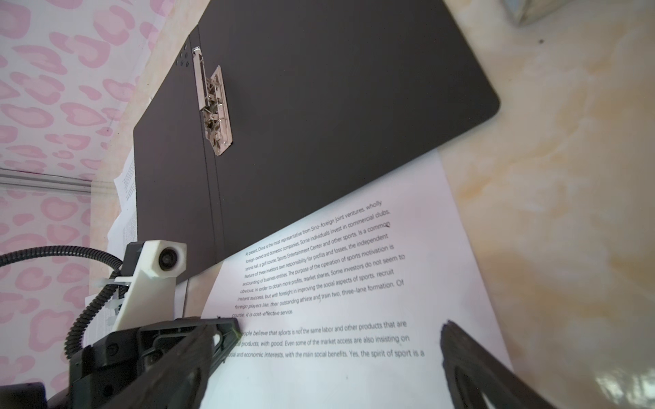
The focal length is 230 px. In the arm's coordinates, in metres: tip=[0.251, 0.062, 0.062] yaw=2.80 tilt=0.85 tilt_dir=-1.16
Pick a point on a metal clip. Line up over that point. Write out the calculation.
Metal clip: at (219, 138)
Going straight down, the gripper lands at: (377, 304)
Error right in the image ~ -0.176 m
Error up in the image ~ 0.135 m
Image right, in the arm's axes = (cos(yaw), sin(yaw)) = (cos(2.80), sin(2.80)) = (-0.942, 0.335)
Image up, in the arm's axes = (-sin(yaw), cos(yaw)) = (-0.335, -0.942)
Move = error right * image right + error up * image up = -0.176 * (-0.942, 0.335) + 0.135 * (-0.335, -0.942) = (0.121, -0.186) m
New position = tip + move = (0.251, 0.062) + (0.121, -0.186) = (0.372, -0.124) m
Length of the move = sqrt(0.121**2 + (-0.186)**2) = 0.222 m
Lined up before the move (within 0.02 m)? 0.222 >= 0.02, so no
